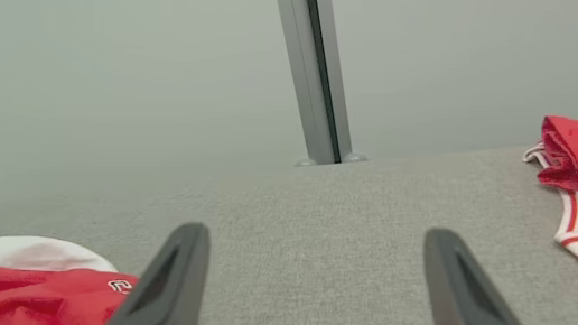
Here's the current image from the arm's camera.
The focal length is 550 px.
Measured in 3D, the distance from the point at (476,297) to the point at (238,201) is 35.6cm.
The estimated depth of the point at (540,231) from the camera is 31.4cm.
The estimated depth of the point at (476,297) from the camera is 8.6cm.
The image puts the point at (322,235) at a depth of 35.3cm.
